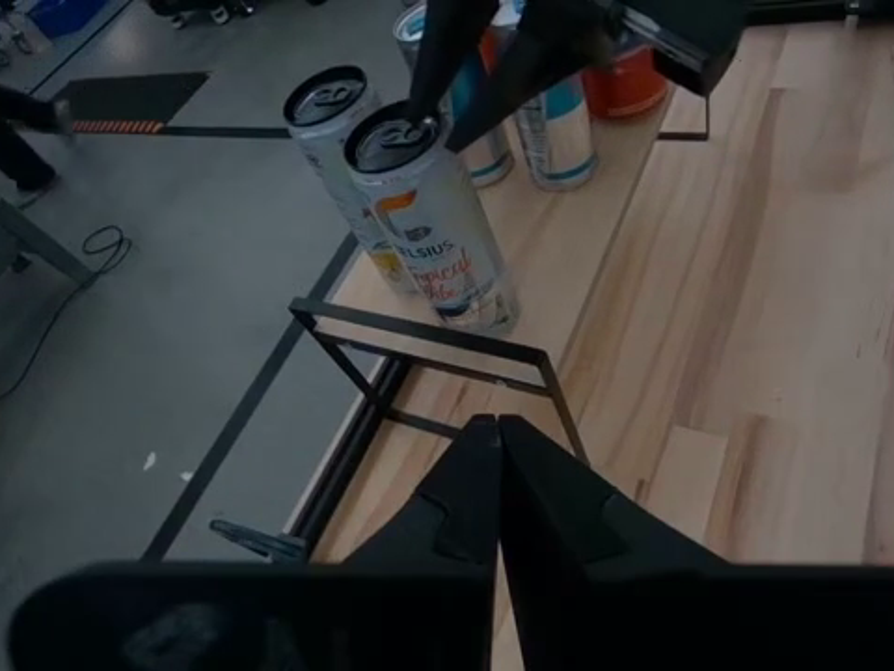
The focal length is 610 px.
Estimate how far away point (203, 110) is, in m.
3.017
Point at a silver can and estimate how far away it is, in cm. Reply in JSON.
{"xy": [410, 176], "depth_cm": 30.7}
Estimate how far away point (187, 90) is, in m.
3.232
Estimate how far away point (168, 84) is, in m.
3.364
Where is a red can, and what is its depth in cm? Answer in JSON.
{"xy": [624, 84], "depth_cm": 45.2}
